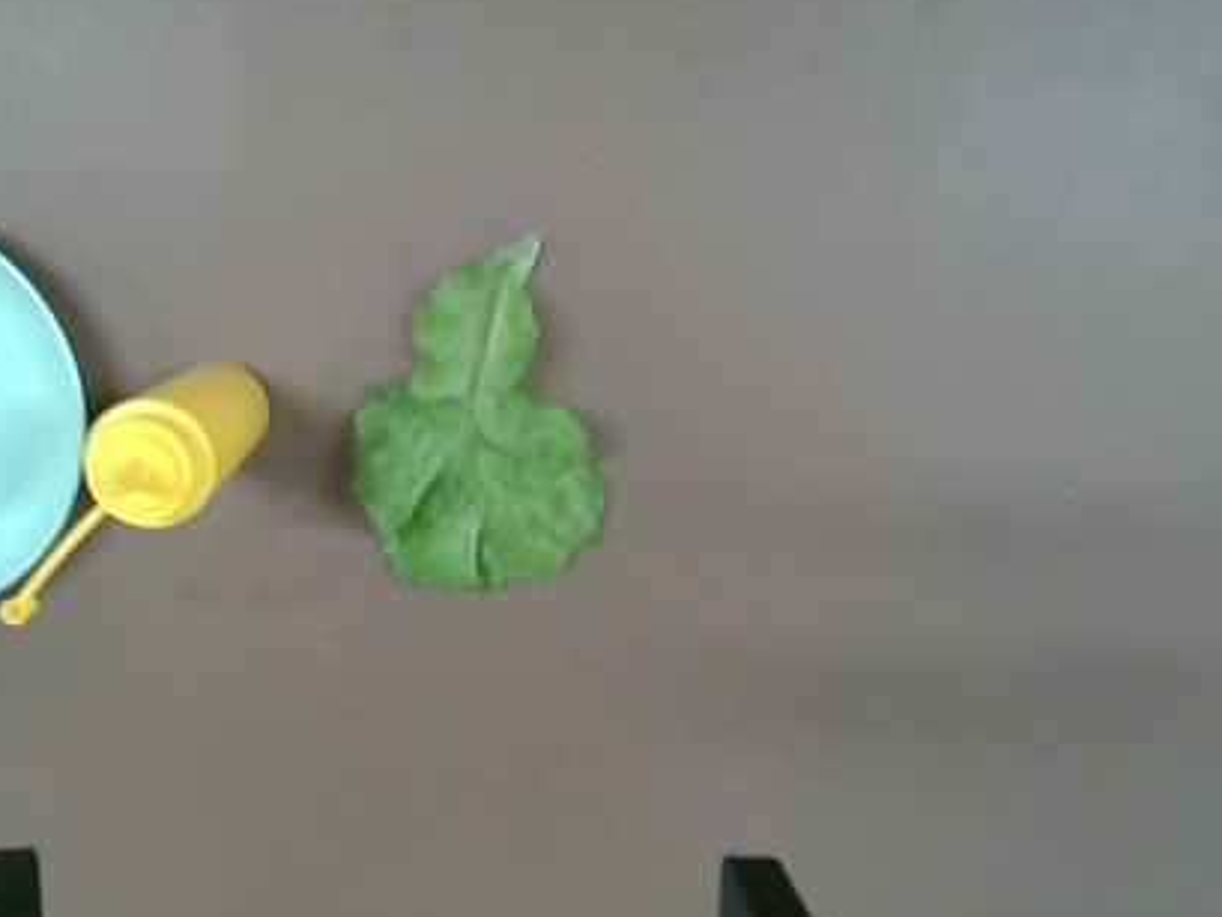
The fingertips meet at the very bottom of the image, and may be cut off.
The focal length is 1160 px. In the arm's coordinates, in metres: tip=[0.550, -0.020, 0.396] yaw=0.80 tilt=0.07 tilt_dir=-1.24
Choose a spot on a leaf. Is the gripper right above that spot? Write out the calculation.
Leaf: pixel (476, 479)
Spot straight below the gripper: (460, 445)
Gap right in the image ≈ 0.008 m
Gap up in the image ≈ -0.016 m
Image right, in the arm's axes = (cos(yaw), sin(yaw)) = (cos(0.80), sin(0.80)) = (0.697, 0.717)
Image up, in the arm's axes = (-sin(yaw), cos(yaw)) = (-0.717, 0.697)
Move = gap right × image right + gap up × image up = 0.008 × (0.697, 0.717) + (-0.016) × (-0.717, 0.697) = (0.017, -0.005) m
New position = tip + move = (0.550, -0.020) + (0.017, -0.005) = (0.567, -0.025) m
Length of the move = √(0.017² + (-0.005)²) = 0.018 m
Lined up (within 0.02 m)? 0.018 < 0.02, so yes
